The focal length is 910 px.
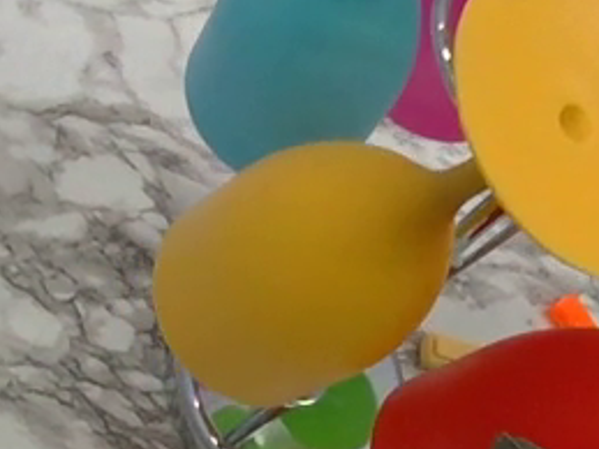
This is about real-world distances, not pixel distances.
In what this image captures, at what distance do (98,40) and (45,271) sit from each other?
0.175 meters

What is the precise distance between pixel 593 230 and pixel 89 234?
1.253 ft

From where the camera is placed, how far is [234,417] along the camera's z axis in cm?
48.7

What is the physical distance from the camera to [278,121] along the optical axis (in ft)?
1.169

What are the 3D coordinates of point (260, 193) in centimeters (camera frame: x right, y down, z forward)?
(-1.2, -0.9, 27.6)

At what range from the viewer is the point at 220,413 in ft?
1.588

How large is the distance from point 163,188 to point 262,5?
24.9 cm

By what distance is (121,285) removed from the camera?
0.522 m

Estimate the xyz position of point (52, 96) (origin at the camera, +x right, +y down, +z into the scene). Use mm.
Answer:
(-153, -78, 568)

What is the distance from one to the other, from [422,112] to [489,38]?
236 millimetres

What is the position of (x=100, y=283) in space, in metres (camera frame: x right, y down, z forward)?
(-0.114, 0.034, 0.517)

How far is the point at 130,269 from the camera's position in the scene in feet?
1.738

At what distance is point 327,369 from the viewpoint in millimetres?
283

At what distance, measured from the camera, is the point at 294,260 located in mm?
263

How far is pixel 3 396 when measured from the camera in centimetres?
46.1

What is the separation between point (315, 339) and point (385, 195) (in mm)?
48

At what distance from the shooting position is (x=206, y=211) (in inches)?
11.70
